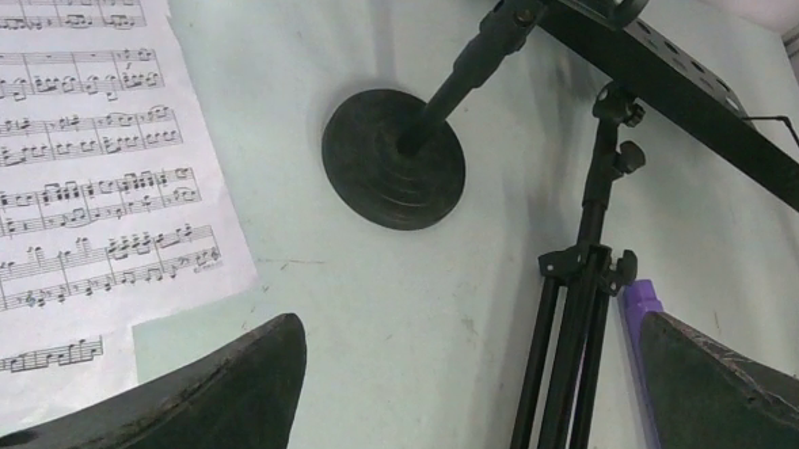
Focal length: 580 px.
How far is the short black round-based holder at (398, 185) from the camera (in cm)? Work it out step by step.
Real size: about 11.0 cm
Edge pixels: (339, 106), (447, 213)
Size in pixels = sqrt((447 - 339)^2 + (213 - 106)^2) = 152 px
Depth = focal length * real size / size in pixels = 580 * 11.0 / 152 = 42.0 cm
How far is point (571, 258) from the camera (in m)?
0.445
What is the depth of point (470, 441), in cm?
39.9
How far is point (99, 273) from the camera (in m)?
0.320
